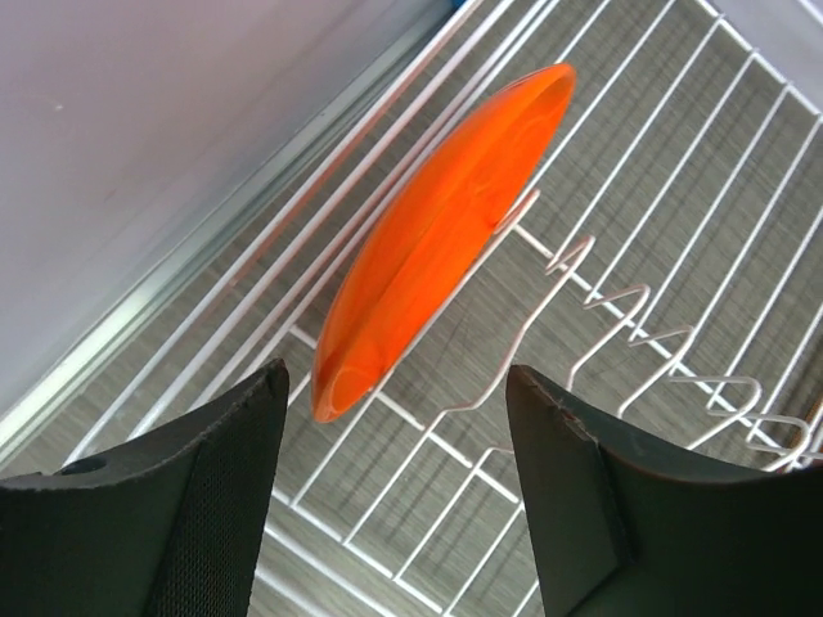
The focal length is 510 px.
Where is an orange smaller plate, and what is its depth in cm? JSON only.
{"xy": [472, 163], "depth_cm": 12.0}
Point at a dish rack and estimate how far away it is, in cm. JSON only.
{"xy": [647, 273], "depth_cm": 29.3}
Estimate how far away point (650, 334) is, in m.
0.290
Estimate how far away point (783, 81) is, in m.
0.317
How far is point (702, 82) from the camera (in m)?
0.308
